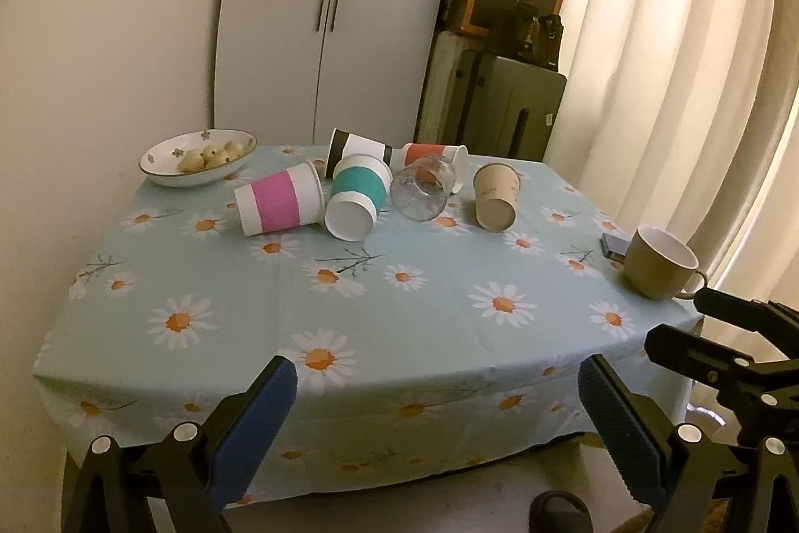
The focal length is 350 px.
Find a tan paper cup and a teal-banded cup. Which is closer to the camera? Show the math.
Tan paper cup: pixel (496, 182), depth: about 46.0 cm
Teal-banded cup: pixel (360, 187), depth: about 36.4 cm
Comparison: 36.4 < 46.0
Closer: teal-banded cup
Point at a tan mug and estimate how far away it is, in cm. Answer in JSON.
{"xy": [661, 264], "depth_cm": 36.7}
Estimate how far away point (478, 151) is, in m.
1.308
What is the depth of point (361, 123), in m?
1.590
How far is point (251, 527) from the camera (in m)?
0.392
